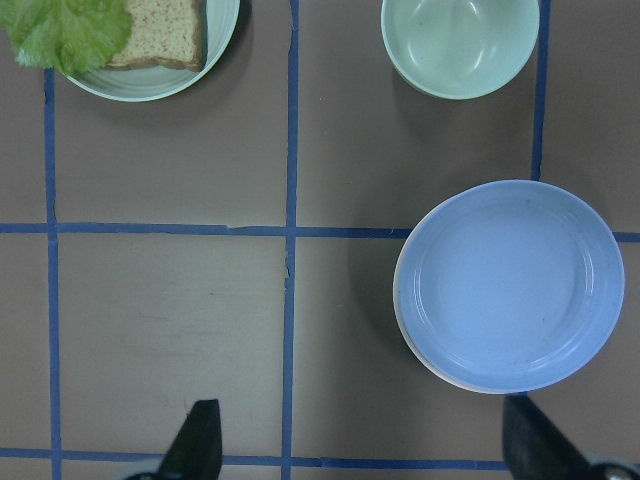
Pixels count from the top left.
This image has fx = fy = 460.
the blue plate at (x=510, y=279) left/right from fingers:
6.9 inches to the right
the blue plate at (x=510, y=279) forward offset from the fingertips along the tool axis:
11.8 inches
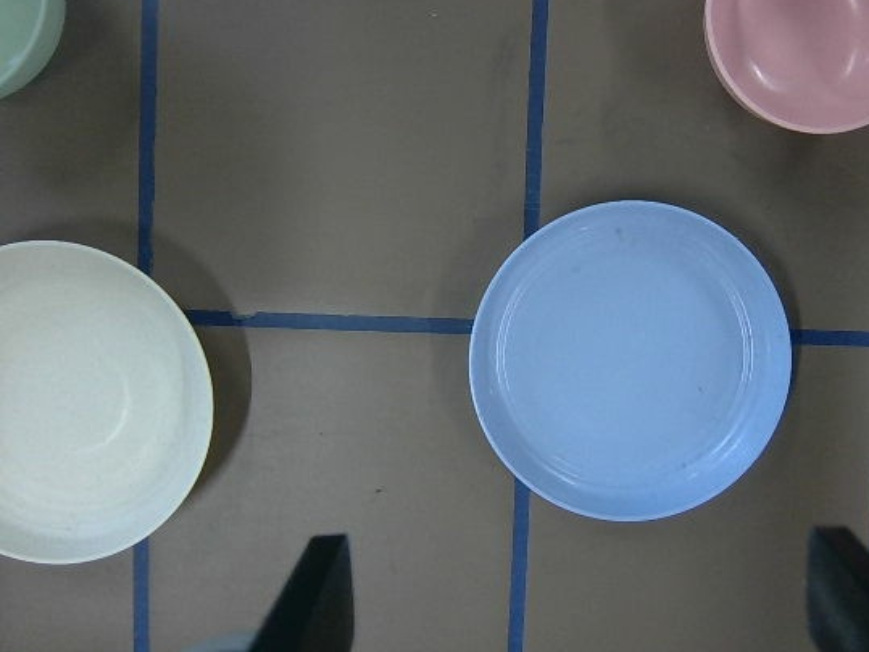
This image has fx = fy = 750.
the blue plate at (x=632, y=349) left/right from fingers:
2.4 inches to the right
the blue plate at (x=632, y=349) forward offset from the fingertips along the tool axis:
12.7 inches
